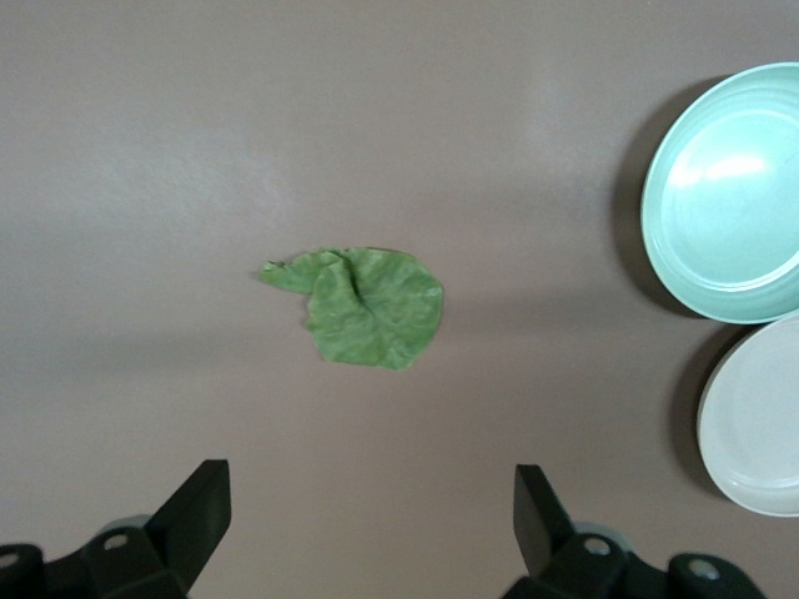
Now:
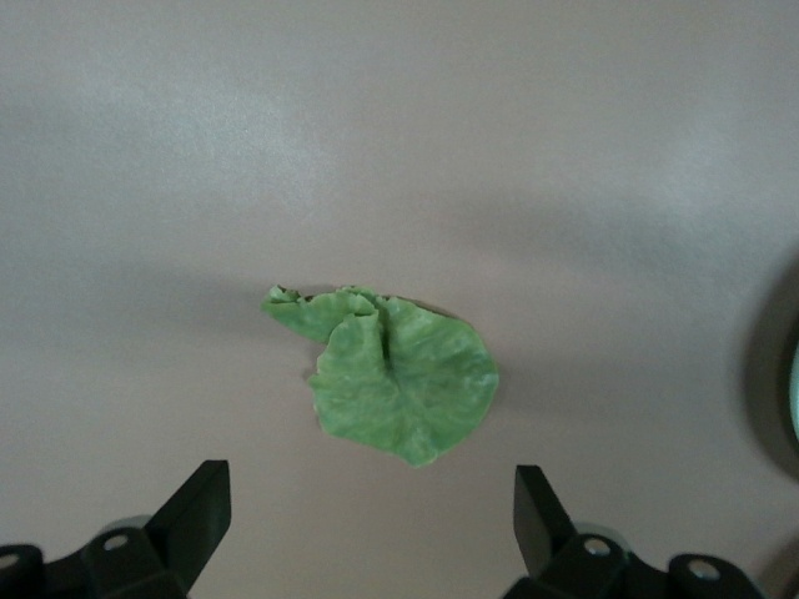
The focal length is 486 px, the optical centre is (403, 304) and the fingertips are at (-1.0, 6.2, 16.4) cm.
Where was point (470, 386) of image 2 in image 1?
[421, 298]
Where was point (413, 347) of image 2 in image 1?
[373, 280]
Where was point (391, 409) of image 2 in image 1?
[370, 331]
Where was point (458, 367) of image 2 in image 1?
[410, 287]
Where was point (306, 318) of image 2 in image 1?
[293, 278]
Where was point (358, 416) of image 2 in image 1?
[348, 341]
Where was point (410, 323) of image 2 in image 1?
[367, 262]
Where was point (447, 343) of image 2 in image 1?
[398, 272]
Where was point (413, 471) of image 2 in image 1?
[398, 374]
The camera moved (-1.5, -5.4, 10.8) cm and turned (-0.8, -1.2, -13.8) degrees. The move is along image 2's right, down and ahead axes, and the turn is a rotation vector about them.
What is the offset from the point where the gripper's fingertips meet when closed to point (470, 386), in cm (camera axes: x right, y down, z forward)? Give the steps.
Match in image 1: (421, 298)
Lens distortion: small
With the camera's turn undone = (421, 298) rotated by (0.8, 1.2, 13.8) degrees = (433, 297)
Disparity in y = 297 - 386 = -89 px
Pixels from centre = 297 - 304 = -7 px
Depth = (focal length * move down - pixels from centre * move ahead) / disparity = (486 * (-5.4) - (-7) * 10.8) / (-89) = (-2624.4 - (-75.6)) / (-89) = -2548.8 / (-89) = 28.6 cm
Right of the camera = (x - centre x) * depth / focal length = (470 - 403) * 28.6 / 486 = 3.9 cm
Down from the camera = (y - centre y) * depth / focal length = (386 - 304) * 28.6 / 486 = 4.8 cm
From the fingertips = (right, down, depth) - fingertips = (3.9, 4.8, 28.6) - (-1.0, 6.2, 16.4) = (4.9, -1.4, 12.2) cm
If I closed now, would that point be between the fingertips? no
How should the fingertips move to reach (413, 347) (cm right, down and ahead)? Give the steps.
Match in image 1: (373, 280)
Lens distortion: small
With the camera's turn undone = (373, 280) rotated by (0.8, 1.2, 13.8) degrees = (390, 268)
Disparity in y = 268 - 347 = -79 px
Pixels from centre = 268 - 304 = -36 px
Depth = (focal length * move down - pixels from centre * move ahead) / disparity = (486 * (-5.4) - (-36) * 10.8) / (-79) = (-2624.4 - (-388.8)) / (-79) = -2235.6 / (-79) = 28.3 cm
Right of the camera = (x - centre x) * depth / focal length = (413 - 403) * 28.3 / 486 = 0.6 cm
Down from the camera = (y - centre y) * depth / focal length = (347 - 304) * 28.3 / 486 = 2.5 cm
From the fingertips = (right, down, depth) - fingertips = (0.6, 2.5, 28.3) - (-1.0, 6.2, 16.4) = (1.6, -3.7, 11.9) cm
If I closed now, would that point be between the fingertips? no
